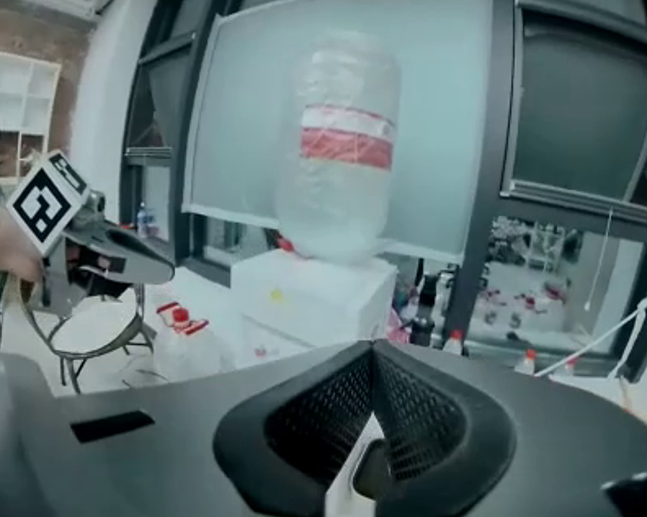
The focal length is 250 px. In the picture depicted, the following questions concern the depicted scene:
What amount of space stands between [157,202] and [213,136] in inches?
33.64

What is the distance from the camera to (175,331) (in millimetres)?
895

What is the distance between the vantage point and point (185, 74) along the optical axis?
4.045ft

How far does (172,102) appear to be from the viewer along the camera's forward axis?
1481 mm

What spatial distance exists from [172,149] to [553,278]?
221.8 centimetres

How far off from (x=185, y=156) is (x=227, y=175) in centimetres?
37.1

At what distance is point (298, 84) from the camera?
1.367 ft

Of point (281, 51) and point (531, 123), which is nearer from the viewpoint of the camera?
point (531, 123)

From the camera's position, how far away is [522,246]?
84.7 cm

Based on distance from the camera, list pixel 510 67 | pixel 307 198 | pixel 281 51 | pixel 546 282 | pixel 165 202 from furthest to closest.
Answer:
1. pixel 165 202
2. pixel 281 51
3. pixel 546 282
4. pixel 510 67
5. pixel 307 198

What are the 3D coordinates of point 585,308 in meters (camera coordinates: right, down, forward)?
(1.228, 0.309, 0.787)

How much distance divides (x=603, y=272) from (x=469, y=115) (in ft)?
3.312

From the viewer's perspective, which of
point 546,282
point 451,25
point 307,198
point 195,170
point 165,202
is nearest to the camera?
point 307,198

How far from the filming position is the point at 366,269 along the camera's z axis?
0.563 meters

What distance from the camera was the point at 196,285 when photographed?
1.418m

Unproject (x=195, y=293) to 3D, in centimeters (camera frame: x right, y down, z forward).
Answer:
(-69.4, 20.0, 133.8)

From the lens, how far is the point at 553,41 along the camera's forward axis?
47.3 cm

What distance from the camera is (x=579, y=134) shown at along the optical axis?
1.864 ft

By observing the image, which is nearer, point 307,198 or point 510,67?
point 307,198

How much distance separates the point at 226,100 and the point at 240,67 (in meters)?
0.201

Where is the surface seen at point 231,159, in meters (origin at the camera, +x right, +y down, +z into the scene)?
(-0.527, -0.524, 1.301)

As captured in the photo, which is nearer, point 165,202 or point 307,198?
point 307,198

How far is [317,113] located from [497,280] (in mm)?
998
